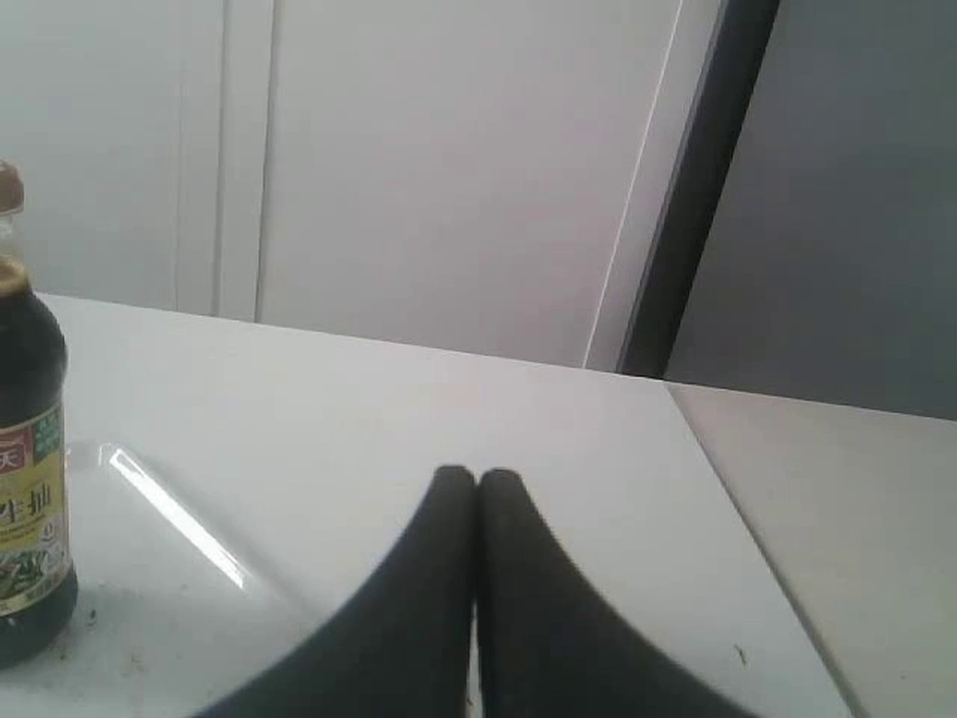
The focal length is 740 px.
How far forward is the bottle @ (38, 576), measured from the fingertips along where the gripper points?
7.0 inches.

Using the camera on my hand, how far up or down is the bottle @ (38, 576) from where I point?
6.0 inches down.

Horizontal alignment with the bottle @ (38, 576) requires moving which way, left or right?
Left.

